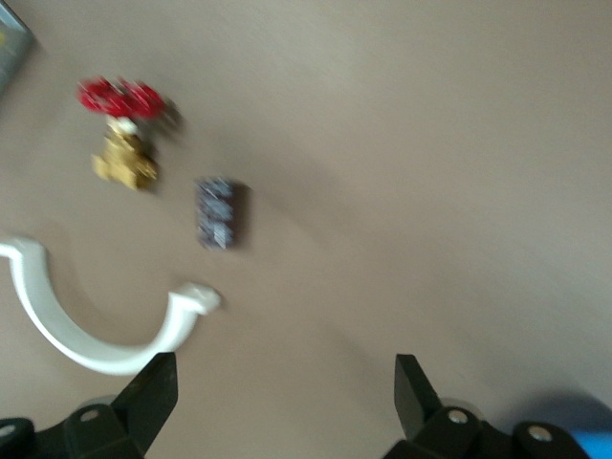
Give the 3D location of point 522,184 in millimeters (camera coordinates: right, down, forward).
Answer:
(135, -31, 233)

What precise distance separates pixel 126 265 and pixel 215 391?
0.133 metres

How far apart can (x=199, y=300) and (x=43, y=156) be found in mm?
183

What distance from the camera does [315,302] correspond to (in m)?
0.281

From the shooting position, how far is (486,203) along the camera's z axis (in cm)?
24.0

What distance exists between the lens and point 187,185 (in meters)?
0.285

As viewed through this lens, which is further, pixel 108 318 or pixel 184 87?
pixel 108 318

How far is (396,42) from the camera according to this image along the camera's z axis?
0.760 ft

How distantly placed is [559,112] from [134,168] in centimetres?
28.3

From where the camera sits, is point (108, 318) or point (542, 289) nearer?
point (542, 289)

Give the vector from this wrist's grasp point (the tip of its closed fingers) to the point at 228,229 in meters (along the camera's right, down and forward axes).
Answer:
(-0.047, -0.065, 0.096)

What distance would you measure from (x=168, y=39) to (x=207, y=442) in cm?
33.6

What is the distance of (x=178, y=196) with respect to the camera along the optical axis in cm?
28.8

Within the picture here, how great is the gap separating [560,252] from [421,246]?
8.7cm

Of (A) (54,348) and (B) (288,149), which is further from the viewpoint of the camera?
(A) (54,348)

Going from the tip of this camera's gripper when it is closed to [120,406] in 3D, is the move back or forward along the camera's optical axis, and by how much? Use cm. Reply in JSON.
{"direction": "back", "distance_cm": 5.0}

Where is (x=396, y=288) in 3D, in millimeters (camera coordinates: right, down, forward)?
(62, 39, 265)

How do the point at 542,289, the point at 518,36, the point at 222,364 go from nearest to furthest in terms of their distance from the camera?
the point at 518,36
the point at 542,289
the point at 222,364

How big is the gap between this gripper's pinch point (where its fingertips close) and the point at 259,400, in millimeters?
170

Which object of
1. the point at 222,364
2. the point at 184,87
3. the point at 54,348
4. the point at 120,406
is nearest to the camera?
the point at 120,406

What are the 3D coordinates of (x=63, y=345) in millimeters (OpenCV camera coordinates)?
(-214, 98, 320)

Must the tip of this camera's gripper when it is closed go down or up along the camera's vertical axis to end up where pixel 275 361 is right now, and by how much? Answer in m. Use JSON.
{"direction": "down", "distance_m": 0.042}

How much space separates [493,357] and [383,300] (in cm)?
8.6

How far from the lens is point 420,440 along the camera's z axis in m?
0.090

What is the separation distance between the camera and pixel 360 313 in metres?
0.275

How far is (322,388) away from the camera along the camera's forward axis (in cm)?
29.6

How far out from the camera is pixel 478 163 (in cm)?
23.6
